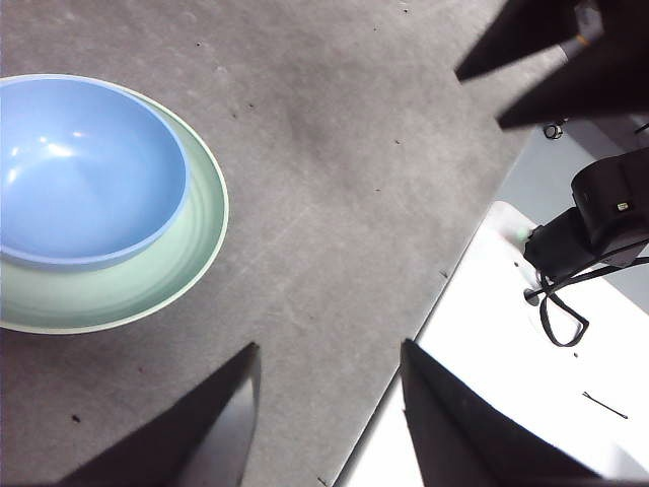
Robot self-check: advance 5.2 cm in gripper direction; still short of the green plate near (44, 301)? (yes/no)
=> yes
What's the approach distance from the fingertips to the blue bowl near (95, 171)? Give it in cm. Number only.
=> 21.0
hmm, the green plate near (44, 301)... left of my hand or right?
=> left
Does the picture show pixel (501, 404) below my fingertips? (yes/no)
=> yes
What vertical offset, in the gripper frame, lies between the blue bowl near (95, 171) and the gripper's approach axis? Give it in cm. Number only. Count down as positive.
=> -0.6
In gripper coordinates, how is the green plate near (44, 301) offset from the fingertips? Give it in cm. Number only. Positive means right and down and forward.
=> -16.4, 5.1, 12.9
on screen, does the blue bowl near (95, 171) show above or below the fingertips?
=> above
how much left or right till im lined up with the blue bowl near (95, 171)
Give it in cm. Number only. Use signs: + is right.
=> -16.3
